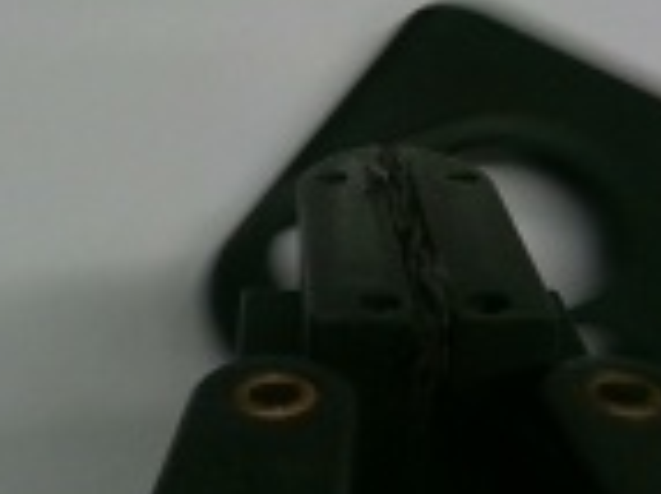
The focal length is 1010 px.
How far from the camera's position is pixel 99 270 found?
14.7 centimetres

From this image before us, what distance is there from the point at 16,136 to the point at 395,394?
0.325 ft

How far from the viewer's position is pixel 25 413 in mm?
134

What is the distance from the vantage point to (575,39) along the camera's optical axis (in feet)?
0.595

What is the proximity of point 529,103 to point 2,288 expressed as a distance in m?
0.087

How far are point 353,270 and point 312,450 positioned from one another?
2.3 cm

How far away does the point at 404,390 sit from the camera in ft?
0.265

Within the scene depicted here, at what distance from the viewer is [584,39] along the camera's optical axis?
0.596 feet

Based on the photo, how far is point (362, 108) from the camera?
165 mm

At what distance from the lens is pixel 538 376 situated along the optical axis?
8.1 cm

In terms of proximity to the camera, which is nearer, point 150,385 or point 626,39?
point 150,385

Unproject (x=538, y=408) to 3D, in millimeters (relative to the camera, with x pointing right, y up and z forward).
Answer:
(15, -12, 76)

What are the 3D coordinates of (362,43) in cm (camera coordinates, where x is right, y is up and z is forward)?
(0.6, 3.6, 17.6)

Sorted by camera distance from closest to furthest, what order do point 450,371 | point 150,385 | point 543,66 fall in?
point 450,371
point 150,385
point 543,66

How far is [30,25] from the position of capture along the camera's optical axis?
0.170m

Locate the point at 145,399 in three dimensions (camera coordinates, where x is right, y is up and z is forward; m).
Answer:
(-0.025, -0.021, 0.137)

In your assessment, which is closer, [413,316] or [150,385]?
[413,316]

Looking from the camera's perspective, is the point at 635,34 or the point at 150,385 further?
the point at 635,34

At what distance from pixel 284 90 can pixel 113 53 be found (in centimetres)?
3.0

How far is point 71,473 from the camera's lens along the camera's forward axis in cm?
13.0

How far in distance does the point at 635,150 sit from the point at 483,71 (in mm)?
28

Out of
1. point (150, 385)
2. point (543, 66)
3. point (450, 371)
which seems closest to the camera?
point (450, 371)

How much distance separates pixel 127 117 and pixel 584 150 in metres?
0.073
